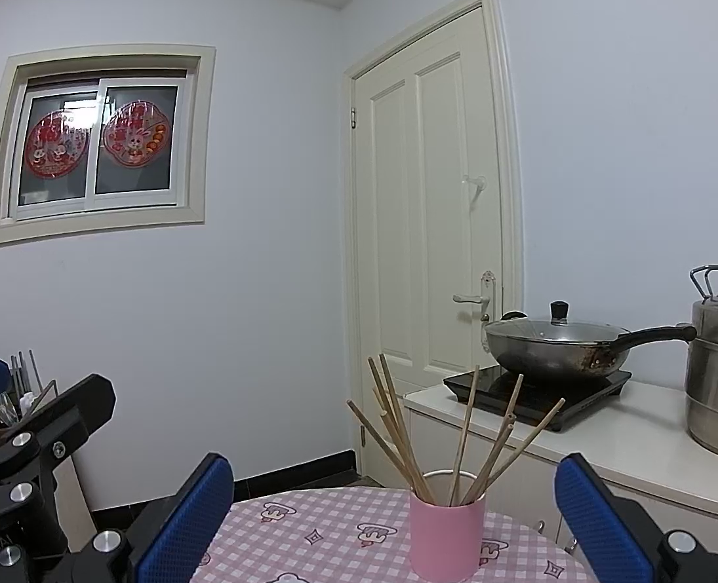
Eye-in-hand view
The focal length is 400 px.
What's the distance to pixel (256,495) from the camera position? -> The camera is 1.72 metres from pixel (256,495).
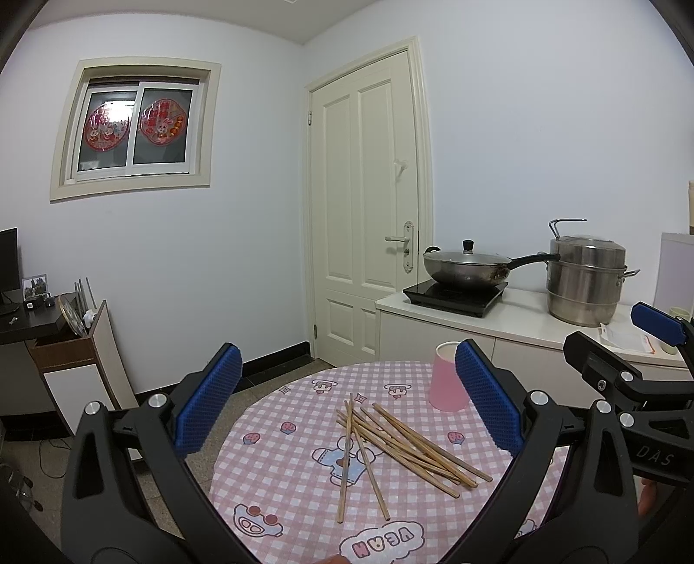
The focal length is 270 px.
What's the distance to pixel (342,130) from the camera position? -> The camera is 1.52 metres from pixel (342,130).
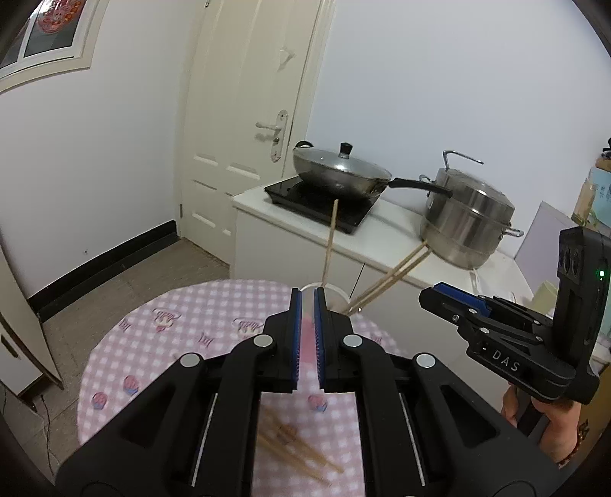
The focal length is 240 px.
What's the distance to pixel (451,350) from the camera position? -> The camera is 0.50 metres from pixel (451,350).
